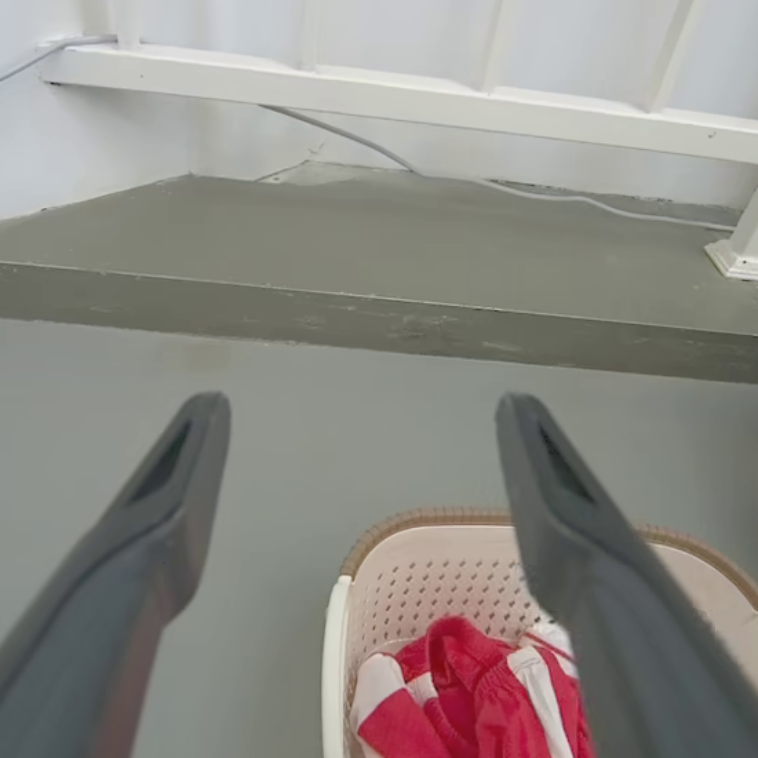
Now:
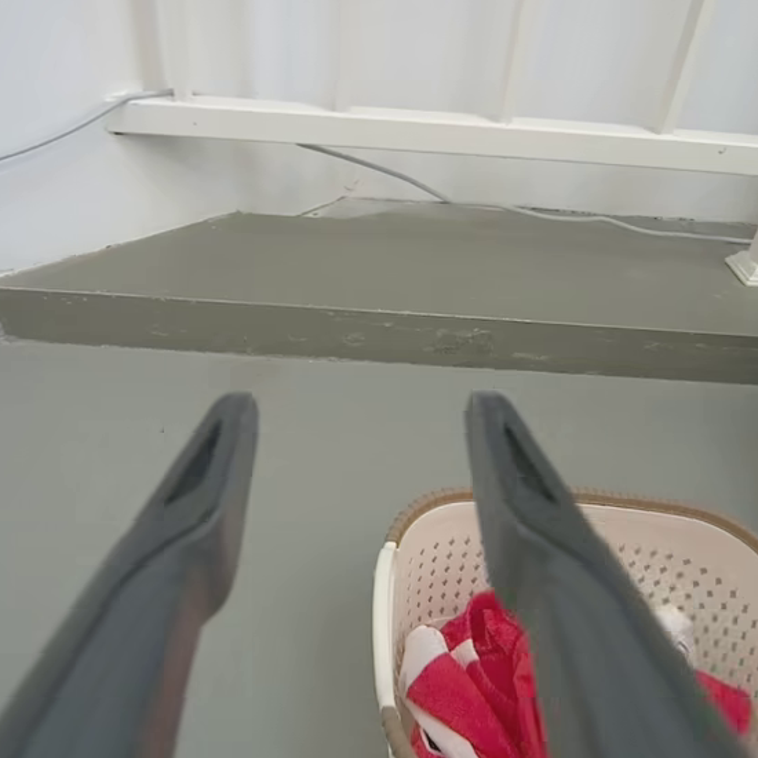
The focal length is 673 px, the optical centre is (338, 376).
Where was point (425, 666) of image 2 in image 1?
[379, 702]
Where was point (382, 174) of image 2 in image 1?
[348, 140]
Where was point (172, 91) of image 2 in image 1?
[117, 38]
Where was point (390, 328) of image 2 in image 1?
[353, 313]
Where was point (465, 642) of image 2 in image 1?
[423, 676]
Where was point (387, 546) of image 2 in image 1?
[342, 580]
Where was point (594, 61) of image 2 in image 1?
[581, 28]
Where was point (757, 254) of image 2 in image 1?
[738, 243]
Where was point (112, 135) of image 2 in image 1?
[47, 85]
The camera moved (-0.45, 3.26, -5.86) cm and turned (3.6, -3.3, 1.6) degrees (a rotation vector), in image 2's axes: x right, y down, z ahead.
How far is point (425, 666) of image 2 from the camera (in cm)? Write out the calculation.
Same point in image 1: (379, 702)
Lens distortion: small
Corrected for the turn = (379, 702) rotated by (-3.6, 3.3, -1.6) degrees = (430, 756)
Parallax in y = 756 − 666 = 90 px
Pixels from centre = 756 − 376 = 380 px
Depth = (focal length × move down − pixels from centre × move ahead) ÷ parallax = (673 × 3.26 − 380 × (-5.86)) ÷ 90 = (2193.98 − (-2226.8)) ÷ 90 = 4420.78 ÷ 90 = 49.1 cm
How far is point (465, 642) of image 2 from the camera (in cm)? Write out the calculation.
Same point in image 1: (423, 676)
Lens distortion: small
Corrected for the turn = (423, 676) rotated by (-3.6, 3.3, -1.6) degrees = (475, 728)
Parallax in y = 728 − 642 = 86 px
Pixels from centre = 728 − 376 = 352 px
Depth = (focal length × move down − pixels from centre × move ahead) ÷ parallax = (673 × 3.26 − 352 × (-5.86)) ÷ 86 = (2193.98 − (-2062.72)) ÷ 86 = 4256.7 ÷ 86 = 49.5 cm
